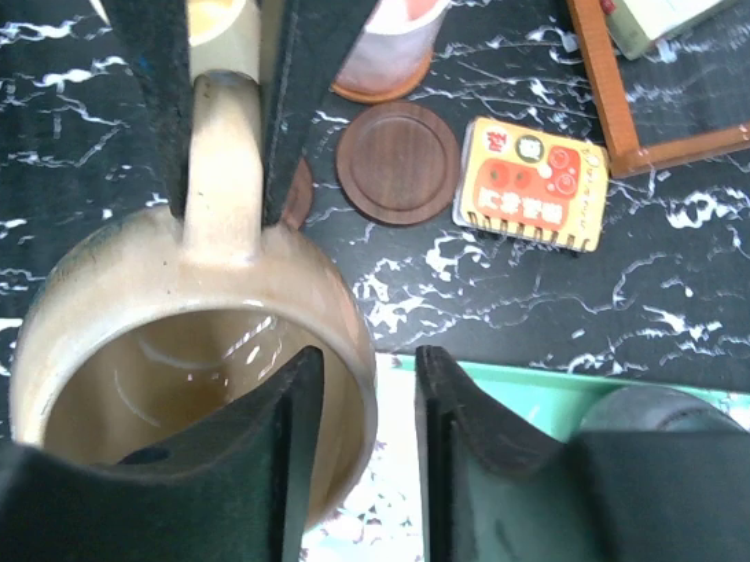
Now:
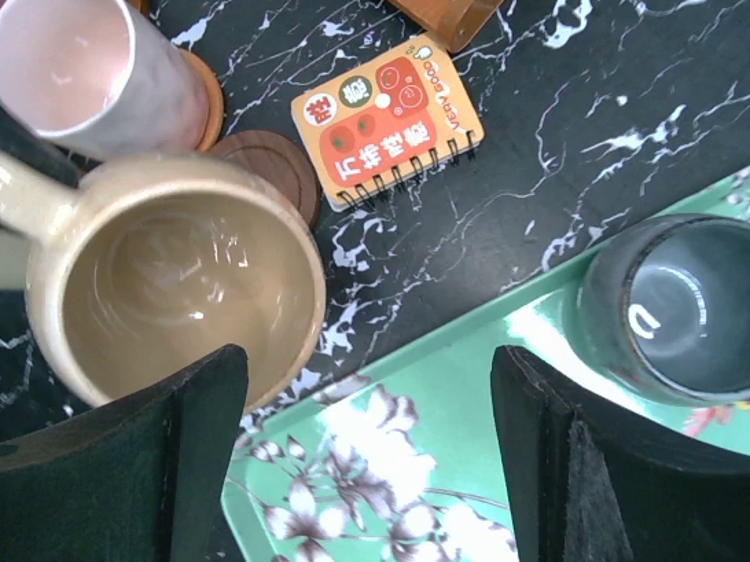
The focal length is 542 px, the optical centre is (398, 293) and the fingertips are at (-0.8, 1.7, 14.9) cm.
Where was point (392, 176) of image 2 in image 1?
[515, 229]
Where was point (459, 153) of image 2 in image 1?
[569, 248]
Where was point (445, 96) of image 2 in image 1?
[588, 202]
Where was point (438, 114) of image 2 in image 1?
[575, 211]
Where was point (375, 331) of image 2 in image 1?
[421, 331]
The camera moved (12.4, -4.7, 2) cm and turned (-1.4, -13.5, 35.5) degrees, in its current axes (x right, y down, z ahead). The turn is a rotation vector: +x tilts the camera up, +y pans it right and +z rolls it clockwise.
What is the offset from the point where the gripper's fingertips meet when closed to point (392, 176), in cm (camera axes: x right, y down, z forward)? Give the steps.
Same point in image 1: (515, 229)
Lens distortion: small
With the camera's turn undone = (515, 229) rotated by (1.4, 13.5, -35.5) degrees = (581, 111)
Parallax in x = 581 − 392 = 189 px
Pixels from centre = 581 − 398 = 183 px
Depth = (focal length × move right − pixels from centre × move ahead) ÷ parallax = (542 × 12.4 − 183 × 2) ÷ 189 = (6720.8 − 366) ÷ 189 = 6354.8 ÷ 189 = 33.6 cm
Right of the camera = (x − centre x) × depth ÷ focal length = (392 − 398) × 33.6 ÷ 542 = -0.4 cm
Down from the camera = (y − centre y) × depth ÷ focal length = (176 − 293) × 33.6 ÷ 542 = -7.3 cm
Offset = (right, down, depth) − fingertips = (-0.4, -7.3, 33.6) − (-0.8, 1.7, 14.9) = (0.4, -9.0, 18.7) cm
Would closing now pinch that exact spot? no
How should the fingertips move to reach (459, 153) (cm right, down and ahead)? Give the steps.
Same point in image 1: (569, 248)
Lens distortion: small
With the camera's turn undone = (569, 248) rotated by (1.4, 13.5, -35.5) degrees = (645, 89)
Parallax in x = 645 − 459 = 186 px
Pixels from centre = 645 − 398 = 247 px
Depth = (focal length × move right − pixels from centre × move ahead) ÷ parallax = (542 × 12.4 − 247 × 2) ÷ 186 = (6720.8 − 494) ÷ 186 = 6226.8 ÷ 186 = 33.5 cm
Right of the camera = (x − centre x) × depth ÷ focal length = (459 − 398) × 33.5 ÷ 542 = 3.8 cm
Down from the camera = (y − centre y) × depth ÷ focal length = (153 − 293) × 33.5 ÷ 542 = -8.7 cm
Offset = (right, down, depth) − fingertips = (3.8, -8.7, 33.5) − (-0.8, 1.7, 14.9) = (4.6, -10.4, 18.6) cm
Would closing now pinch that exact spot? no
